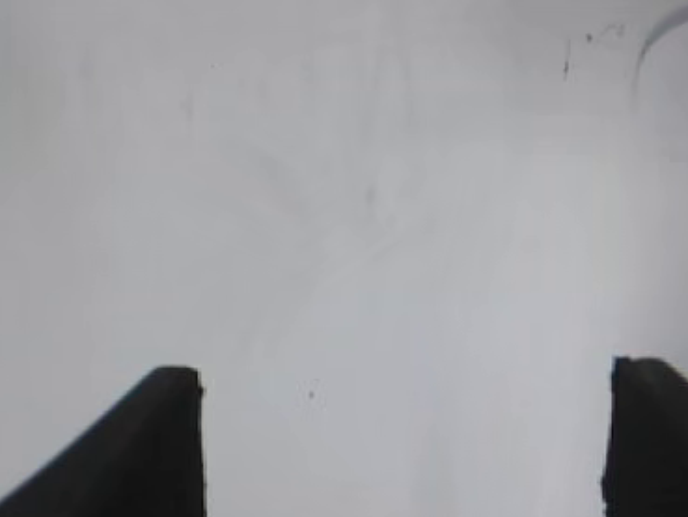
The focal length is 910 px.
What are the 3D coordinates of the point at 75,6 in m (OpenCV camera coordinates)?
(-0.092, -0.087, 0.323)

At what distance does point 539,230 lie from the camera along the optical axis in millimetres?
282

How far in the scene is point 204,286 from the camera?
336 mm

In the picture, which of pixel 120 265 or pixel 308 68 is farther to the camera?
pixel 120 265

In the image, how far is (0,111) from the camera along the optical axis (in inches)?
13.71

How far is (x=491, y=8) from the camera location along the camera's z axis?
0.268 metres

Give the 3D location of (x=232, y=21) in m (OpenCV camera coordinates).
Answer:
(-0.036, -0.078, 0.302)

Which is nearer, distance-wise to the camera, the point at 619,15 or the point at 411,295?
the point at 619,15

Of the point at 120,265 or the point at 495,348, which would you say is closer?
the point at 495,348

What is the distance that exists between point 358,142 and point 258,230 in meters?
0.050

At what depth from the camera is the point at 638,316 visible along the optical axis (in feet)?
0.911

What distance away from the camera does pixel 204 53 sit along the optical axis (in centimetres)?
31.0

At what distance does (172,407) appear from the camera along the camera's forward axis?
108 millimetres

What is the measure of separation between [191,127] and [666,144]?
158mm

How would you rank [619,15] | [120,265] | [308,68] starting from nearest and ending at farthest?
1. [619,15]
2. [308,68]
3. [120,265]

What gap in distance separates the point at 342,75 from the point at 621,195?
96mm

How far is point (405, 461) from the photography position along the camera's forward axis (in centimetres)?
32.5

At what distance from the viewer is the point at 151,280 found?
0.344 metres

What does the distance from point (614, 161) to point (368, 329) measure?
10.2cm

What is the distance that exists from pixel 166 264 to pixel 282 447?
0.262 ft

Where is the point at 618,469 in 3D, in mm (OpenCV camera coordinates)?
(34, 26, 113)

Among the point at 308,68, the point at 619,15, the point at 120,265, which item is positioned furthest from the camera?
the point at 120,265

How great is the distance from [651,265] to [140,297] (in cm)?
18.6
